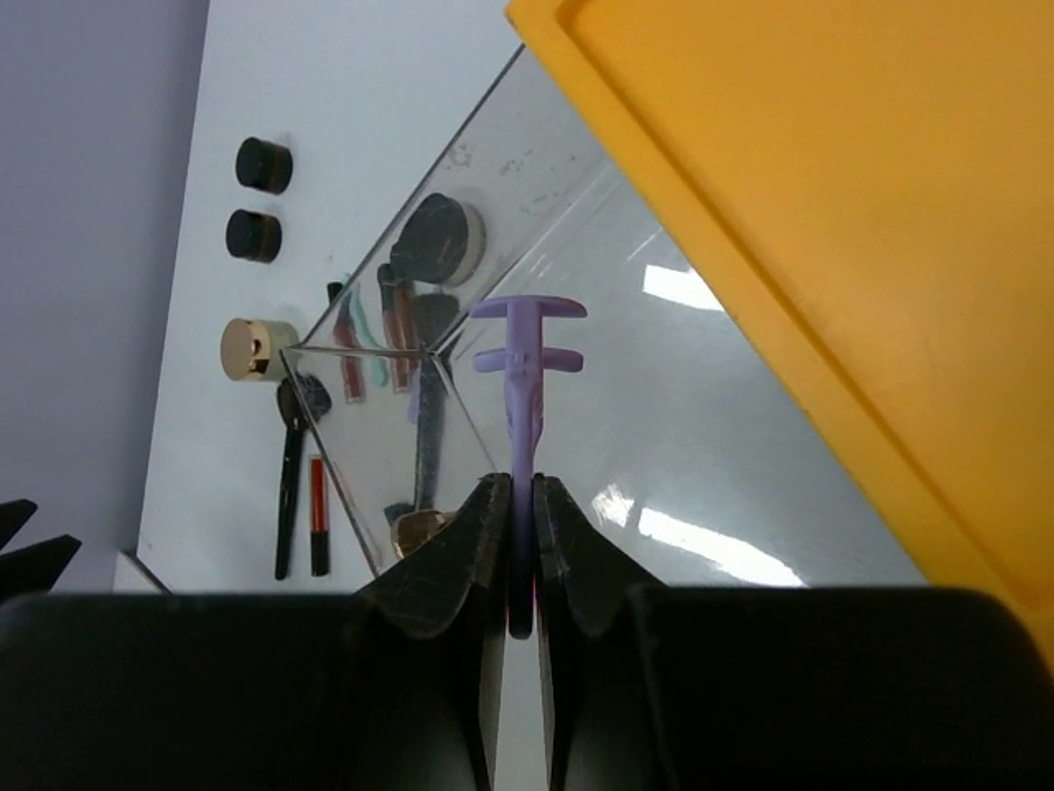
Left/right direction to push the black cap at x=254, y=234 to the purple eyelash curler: right.
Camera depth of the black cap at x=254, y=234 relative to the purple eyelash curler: farther.
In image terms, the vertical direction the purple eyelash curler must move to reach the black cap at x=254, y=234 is up.
